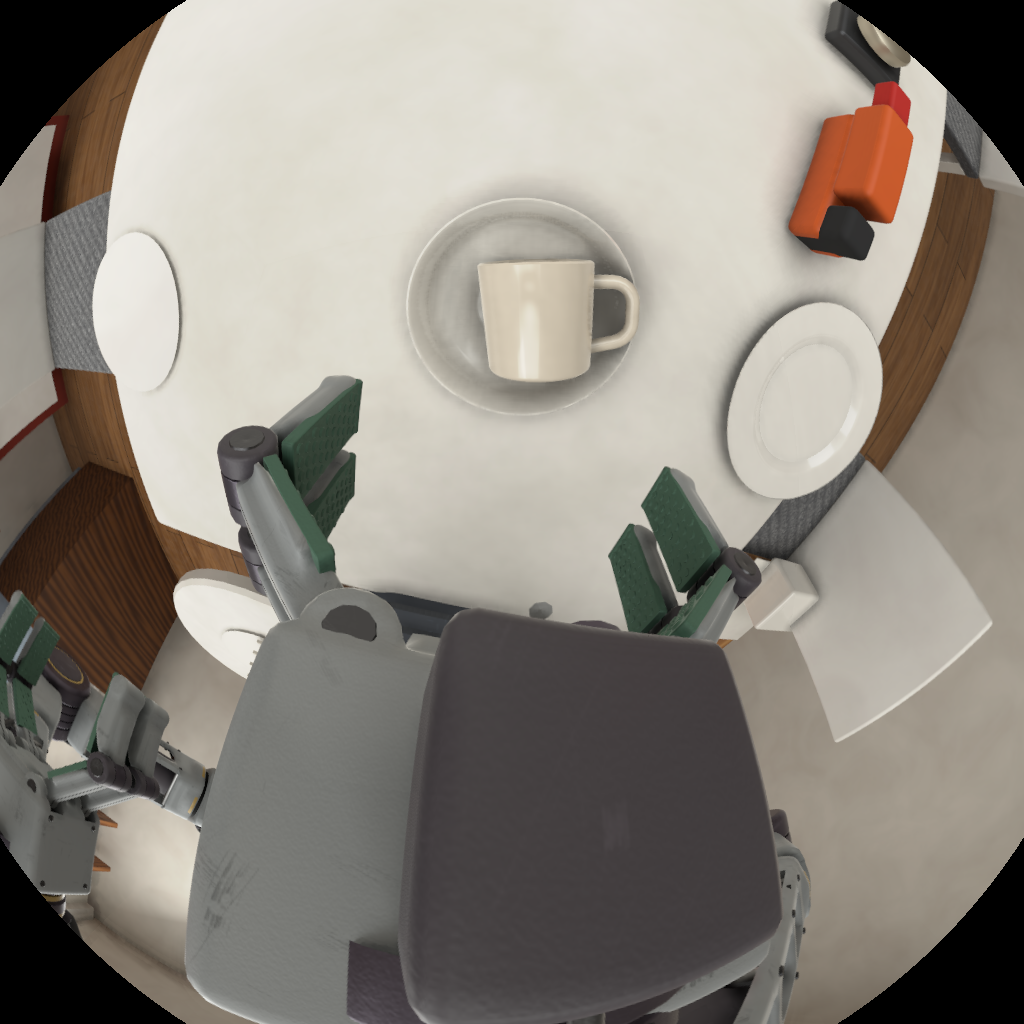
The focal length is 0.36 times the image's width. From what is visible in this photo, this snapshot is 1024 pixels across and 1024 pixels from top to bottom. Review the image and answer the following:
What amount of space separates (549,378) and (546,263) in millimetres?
81

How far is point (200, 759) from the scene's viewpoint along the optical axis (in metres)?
1.51

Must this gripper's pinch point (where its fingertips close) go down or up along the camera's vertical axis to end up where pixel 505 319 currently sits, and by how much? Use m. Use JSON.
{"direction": "up", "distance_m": 0.115}

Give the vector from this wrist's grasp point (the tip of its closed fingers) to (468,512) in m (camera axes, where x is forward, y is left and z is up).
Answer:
(0.300, 0.049, -0.013)

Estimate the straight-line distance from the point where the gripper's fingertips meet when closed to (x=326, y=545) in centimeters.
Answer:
8.5

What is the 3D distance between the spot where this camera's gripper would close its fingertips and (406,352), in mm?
241

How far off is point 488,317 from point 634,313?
108mm

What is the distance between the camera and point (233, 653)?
1.07 metres

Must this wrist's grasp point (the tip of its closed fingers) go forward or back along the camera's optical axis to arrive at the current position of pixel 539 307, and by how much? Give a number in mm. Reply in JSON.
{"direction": "forward", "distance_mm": 72}

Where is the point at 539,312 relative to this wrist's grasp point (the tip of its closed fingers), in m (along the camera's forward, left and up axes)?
(0.075, -0.021, 0.115)

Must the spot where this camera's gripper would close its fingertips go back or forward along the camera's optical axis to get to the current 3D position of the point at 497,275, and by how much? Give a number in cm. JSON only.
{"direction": "forward", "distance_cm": 6.6}

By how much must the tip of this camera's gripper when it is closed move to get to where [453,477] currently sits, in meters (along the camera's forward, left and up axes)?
(0.267, 0.062, 0.026)

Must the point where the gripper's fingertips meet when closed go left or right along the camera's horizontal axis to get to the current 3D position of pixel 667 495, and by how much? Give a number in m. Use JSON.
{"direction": "right", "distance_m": 0.060}

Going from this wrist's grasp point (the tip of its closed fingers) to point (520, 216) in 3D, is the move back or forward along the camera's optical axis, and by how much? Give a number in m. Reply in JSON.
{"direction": "forward", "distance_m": 0.078}

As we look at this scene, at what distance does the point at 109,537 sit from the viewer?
1121 millimetres

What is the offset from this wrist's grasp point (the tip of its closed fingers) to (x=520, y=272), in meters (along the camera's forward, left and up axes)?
(0.058, -0.009, 0.136)

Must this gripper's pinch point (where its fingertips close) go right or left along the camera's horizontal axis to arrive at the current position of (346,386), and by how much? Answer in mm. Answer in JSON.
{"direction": "left", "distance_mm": 49}

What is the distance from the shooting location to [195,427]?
1.131 ft

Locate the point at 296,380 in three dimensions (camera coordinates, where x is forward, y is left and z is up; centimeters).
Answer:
(32.0, 22.6, 13.8)

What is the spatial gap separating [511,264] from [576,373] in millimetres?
91
